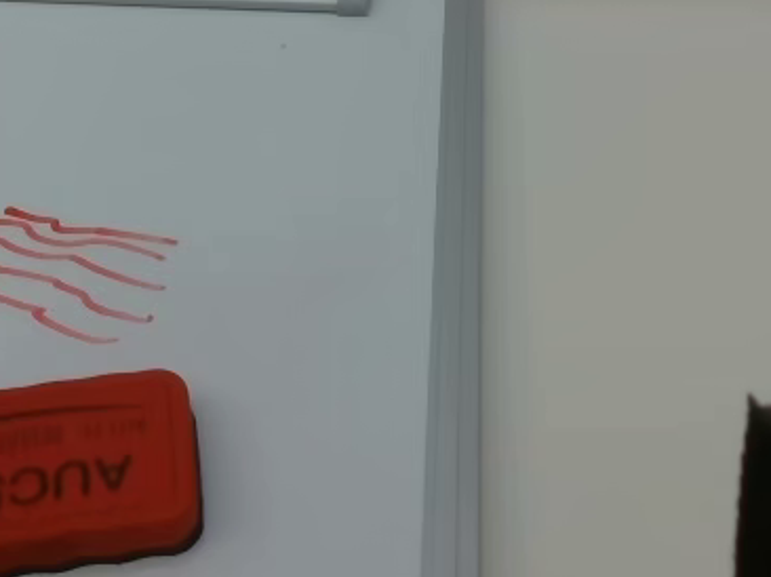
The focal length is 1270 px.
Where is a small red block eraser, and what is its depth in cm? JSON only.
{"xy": [34, 474], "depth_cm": 38.5}
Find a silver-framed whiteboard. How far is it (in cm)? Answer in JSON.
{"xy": [277, 108], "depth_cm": 53.5}
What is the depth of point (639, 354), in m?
0.44
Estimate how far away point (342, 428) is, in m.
0.42
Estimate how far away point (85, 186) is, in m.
0.51
